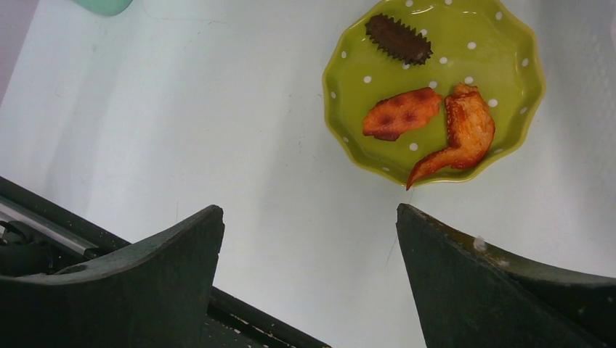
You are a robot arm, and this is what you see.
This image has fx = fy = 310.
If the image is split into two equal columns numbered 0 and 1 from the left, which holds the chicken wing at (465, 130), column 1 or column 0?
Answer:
Column 1.
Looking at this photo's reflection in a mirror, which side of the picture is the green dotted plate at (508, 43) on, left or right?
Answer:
Left.
